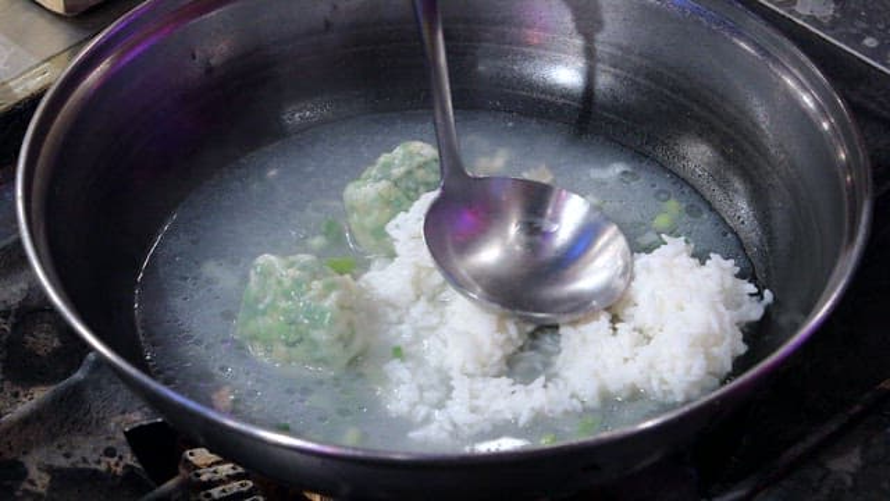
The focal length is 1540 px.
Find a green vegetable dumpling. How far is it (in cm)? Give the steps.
Location: (299, 313)
Endpoints: (249, 281), (360, 351)
Apparent size = sqrt((360 - 249)^2 + (351 - 281)^2) = 131 px
True size ≈ 5.4 cm
Depth = focal length * true size / apparent size = 1540 * 5.4 / 131 = 63.5 cm
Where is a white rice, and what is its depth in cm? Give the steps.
Location: (590, 356)
Endpoints: (376, 345), (759, 317)
Apparent size = sqrt((759 - 376)^2 + (345 - 317)^2) = 384 px
True size ≈ 15.7 cm
Depth = focal length * true size / apparent size = 1540 * 15.7 / 384 = 63.0 cm
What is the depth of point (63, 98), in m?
0.63
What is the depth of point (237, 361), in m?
0.65
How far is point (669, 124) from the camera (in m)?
0.74
